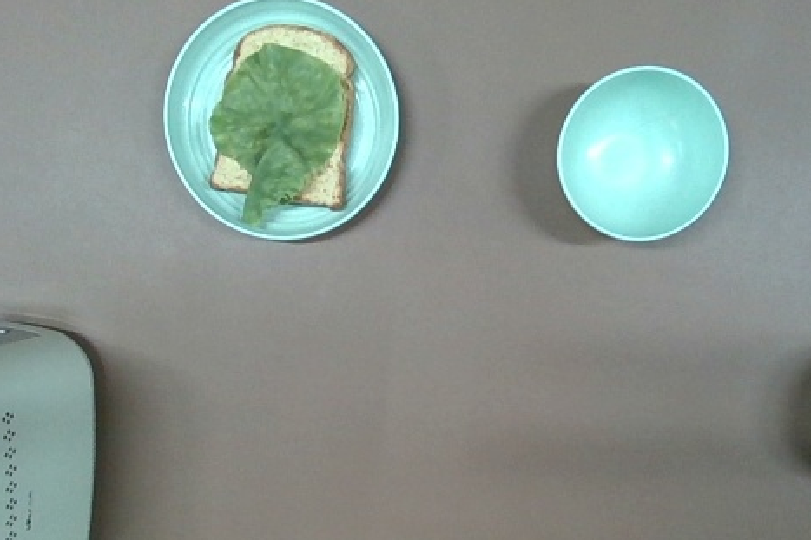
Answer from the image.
[request] Hey, how wide's the bowl seen at <643, 148>?
(A) 285 mm
(B) 134 mm
(C) 607 mm
[reply] B
[request] What depth would a depth sensor at the camera report for the bowl seen at <643, 148>?
(A) 839 mm
(B) 572 mm
[reply] B
